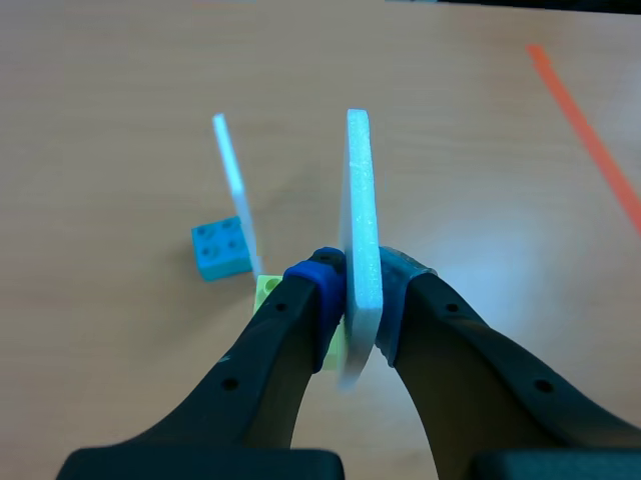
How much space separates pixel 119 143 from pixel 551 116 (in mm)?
369

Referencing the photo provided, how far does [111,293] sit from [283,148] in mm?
160

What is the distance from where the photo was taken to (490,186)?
303 millimetres

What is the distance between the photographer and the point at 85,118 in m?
0.31

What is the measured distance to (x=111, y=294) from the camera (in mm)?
232

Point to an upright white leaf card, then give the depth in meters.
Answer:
[361, 221], 0.103 meters

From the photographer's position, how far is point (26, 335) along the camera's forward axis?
0.22m

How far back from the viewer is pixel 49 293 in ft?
0.75

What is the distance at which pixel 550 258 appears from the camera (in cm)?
27.1

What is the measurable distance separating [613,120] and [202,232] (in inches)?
14.82

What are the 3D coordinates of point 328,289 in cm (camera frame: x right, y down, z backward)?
(0.1, 1.1, -10.3)

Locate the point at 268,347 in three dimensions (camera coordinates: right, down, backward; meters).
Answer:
(-0.010, 0.019, -0.075)

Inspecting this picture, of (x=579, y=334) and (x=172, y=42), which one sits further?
(x=172, y=42)

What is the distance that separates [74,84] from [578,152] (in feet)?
1.41

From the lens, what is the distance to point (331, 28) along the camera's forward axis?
0.40 m

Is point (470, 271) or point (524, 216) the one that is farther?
point (524, 216)

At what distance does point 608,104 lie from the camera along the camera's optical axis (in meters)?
0.37

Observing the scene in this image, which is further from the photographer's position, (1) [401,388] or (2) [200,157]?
(2) [200,157]
